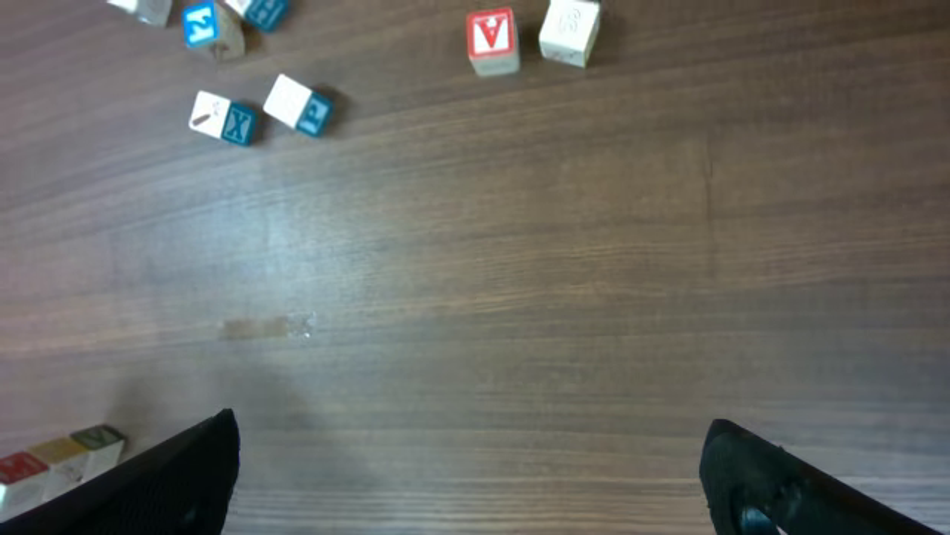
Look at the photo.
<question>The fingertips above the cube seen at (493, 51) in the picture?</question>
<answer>No.</answer>
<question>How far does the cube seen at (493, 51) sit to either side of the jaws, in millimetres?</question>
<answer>13 millimetres right.</answer>
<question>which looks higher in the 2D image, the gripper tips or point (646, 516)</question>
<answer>In the 2D image, the gripper tips appear higher than point (646, 516).</answer>
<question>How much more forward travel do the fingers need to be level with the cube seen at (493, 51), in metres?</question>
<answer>Looks like 0.270 metres.</answer>
